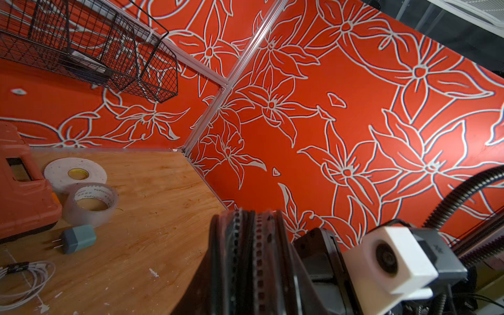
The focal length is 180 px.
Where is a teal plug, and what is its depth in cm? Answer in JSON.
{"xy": [77, 237], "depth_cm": 35.9}
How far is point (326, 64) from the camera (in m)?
0.706
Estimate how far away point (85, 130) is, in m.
0.547
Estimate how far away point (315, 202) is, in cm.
72.2
